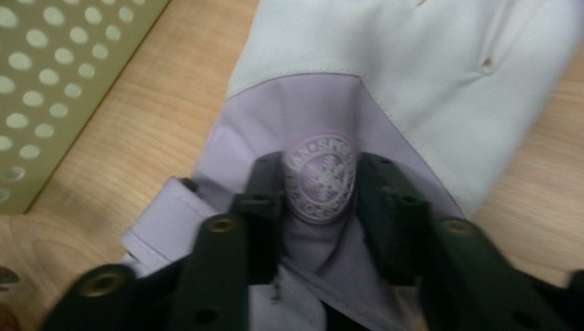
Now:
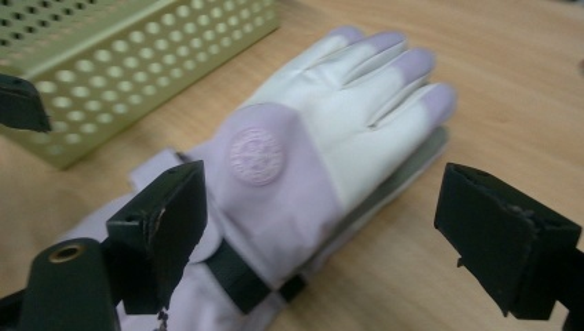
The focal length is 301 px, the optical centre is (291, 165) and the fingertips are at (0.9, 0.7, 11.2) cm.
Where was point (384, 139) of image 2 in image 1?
[514, 81]
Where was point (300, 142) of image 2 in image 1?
[370, 126]
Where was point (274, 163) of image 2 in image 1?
[347, 176]
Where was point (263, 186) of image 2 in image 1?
[341, 220]
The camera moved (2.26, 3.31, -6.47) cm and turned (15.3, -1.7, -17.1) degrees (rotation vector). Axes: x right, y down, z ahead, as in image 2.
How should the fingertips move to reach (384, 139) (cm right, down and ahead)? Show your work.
In image 1: (514, 81)
Lens distortion: small
With the camera's turn undone = (514, 81) rotated by (-15.3, 1.7, 17.1) degrees = (529, 232)
Parallax in x = 529 - 384 = 145 px
Pixels from centre = 529 - 291 = 238 px
Depth = (focal length * move right - pixels from centre * move ahead) / parallax = (301 * 2.26 - 238 * (-6.47)) / 145 = (680.26 - (-1539.86)) / 145 = 2220.12 / 145 = 15.3 cm
Right of the camera = (x - centre x) * depth / focal length = (384 - 291) * 15.3 / 301 = 4.7 cm
Down from the camera = (y - centre y) * depth / focal length = (139 - 165) * 15.3 / 301 = -1.3 cm
From the fingertips = (right, down, depth) - fingertips = (4.7, -1.3, 15.3) - (0.9, 0.7, 11.2) = (3.8, -2.0, 4.1) cm
Would the fingertips close on that exact spot? no
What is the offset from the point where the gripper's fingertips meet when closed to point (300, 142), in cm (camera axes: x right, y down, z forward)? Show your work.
In image 1: (370, 126)
Lens distortion: small
With the camera's turn undone = (370, 126) rotated by (-15.3, 1.7, 17.1) degrees = (377, 233)
Parallax in y = 233 - 142 = 91 px
Pixels from centre = 233 - 165 = 68 px
Depth = (focal length * move down - pixels from centre * move ahead) / parallax = (301 * 3.31 - 68 * (-6.47)) / 91 = (996.31 - (-439.96)) / 91 = 1436.27 / 91 = 15.8 cm
Right of the camera = (x - centre x) * depth / focal length = (300 - 291) * 15.8 / 301 = 0.5 cm
Down from the camera = (y - centre y) * depth / focal length = (142 - 165) * 15.8 / 301 = -1.2 cm
From the fingertips = (right, down, depth) - fingertips = (0.5, -1.2, 15.8) - (0.9, 0.7, 11.2) = (-0.4, -1.9, 4.6) cm
Would the fingertips close on that exact spot? no
